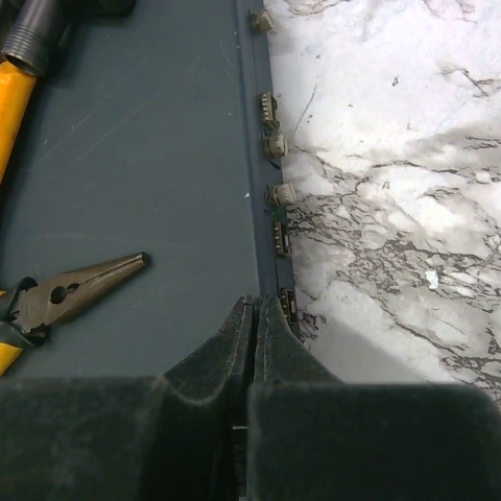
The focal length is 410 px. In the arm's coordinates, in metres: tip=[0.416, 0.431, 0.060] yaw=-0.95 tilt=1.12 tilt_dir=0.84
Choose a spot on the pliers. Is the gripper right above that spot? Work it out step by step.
Pliers: pixel (34, 305)
Where the gripper would land: (302, 313)
Gap right in the image ≈ -0.131 m
Gap up in the image ≈ 0.006 m
Image right, in the arm's axes = (cos(yaw), sin(yaw)) = (cos(-0.95), sin(-0.95)) = (0.582, -0.813)
Image up, in the arm's axes = (-sin(yaw), cos(yaw)) = (0.813, 0.582)
Move = gap right × image right + gap up × image up = -0.131 × (0.582, -0.813) + 0.006 × (0.813, 0.582) = (-0.071, 0.110) m
Goal = tip + move = (0.416, 0.431) + (-0.071, 0.110) = (0.345, 0.541) m
Length of the move = √((-0.071)² + 0.110²) = 0.131 m
Lined up (within 0.02 m)? 0.131 ≥ 0.02, so no
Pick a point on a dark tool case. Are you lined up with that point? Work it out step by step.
Dark tool case: pixel (139, 156)
Where the gripper would land: (302, 313)
Gap right in the image ≈ -0.079 m
Gap up in the image ≈ 0.084 m
Image right, in the arm's axes = (cos(yaw), sin(yaw)) = (cos(-0.95), sin(-0.95)) = (0.582, -0.813)
Image up, in the arm's axes = (-sin(yaw), cos(yaw)) = (0.813, 0.582)
Move = gap right × image right + gap up × image up = -0.079 × (0.582, -0.813) + 0.084 × (0.813, 0.582) = (0.022, 0.113) m
Goal = tip + move = (0.416, 0.431) + (0.022, 0.113) = (0.438, 0.544) m
Length of the move = √(0.022² + 0.113²) = 0.115 m
Lined up (within 0.02 m)? 0.115 ≥ 0.02, so no
